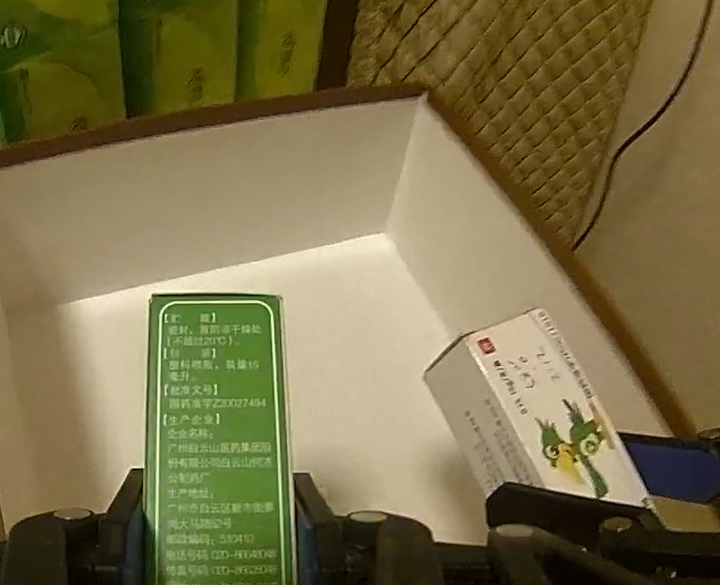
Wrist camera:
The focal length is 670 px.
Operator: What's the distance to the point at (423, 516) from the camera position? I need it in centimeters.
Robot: 32.2 cm.
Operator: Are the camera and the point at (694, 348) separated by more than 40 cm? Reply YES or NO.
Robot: YES.
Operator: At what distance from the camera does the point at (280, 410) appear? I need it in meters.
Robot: 0.134 m.
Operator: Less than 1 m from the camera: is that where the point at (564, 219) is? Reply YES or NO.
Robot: YES.
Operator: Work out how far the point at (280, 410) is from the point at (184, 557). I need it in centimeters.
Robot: 3.5 cm.
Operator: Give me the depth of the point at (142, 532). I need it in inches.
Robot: 4.6 in.
